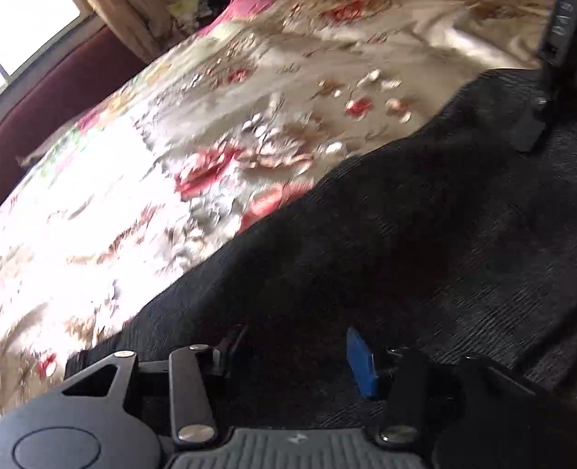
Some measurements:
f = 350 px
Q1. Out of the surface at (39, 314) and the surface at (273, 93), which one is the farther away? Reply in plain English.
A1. Farther: the surface at (273, 93)

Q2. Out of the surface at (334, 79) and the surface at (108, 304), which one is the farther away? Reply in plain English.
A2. Farther: the surface at (334, 79)

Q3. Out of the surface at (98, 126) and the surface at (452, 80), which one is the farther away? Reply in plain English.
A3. Farther: the surface at (98, 126)

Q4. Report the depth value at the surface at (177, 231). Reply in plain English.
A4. The camera is 32.9 cm from the surface at (177, 231).

